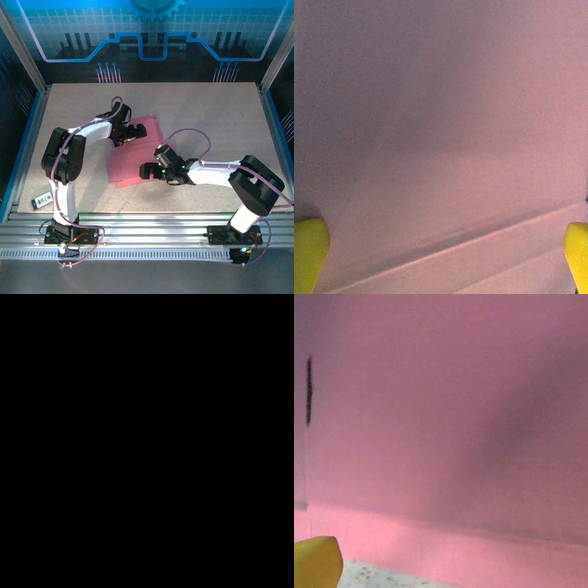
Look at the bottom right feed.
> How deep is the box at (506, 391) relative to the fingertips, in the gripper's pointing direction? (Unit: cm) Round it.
5 centimetres
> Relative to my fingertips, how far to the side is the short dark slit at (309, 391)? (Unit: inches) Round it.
4 inches to the left
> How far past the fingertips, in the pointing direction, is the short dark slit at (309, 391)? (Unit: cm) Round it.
10 centimetres
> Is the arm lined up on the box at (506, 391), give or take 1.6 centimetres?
nope
